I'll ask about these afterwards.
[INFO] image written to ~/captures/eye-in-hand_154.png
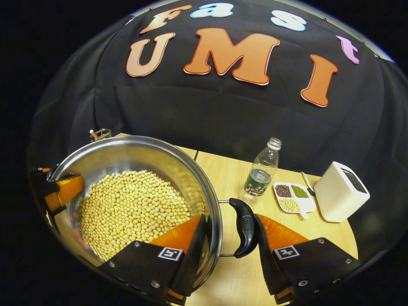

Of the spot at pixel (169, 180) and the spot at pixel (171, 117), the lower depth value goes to the spot at pixel (169, 180).
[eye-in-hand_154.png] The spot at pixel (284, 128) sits 20.6in from the camera.
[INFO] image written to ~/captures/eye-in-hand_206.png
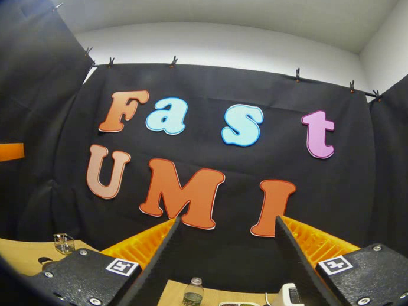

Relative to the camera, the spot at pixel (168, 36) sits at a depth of 77.7in.
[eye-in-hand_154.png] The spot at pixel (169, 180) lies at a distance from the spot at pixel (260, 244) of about 6.6in.
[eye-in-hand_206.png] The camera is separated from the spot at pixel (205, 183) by 28.1in.
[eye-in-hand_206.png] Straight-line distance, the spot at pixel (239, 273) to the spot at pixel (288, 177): 19.8in.
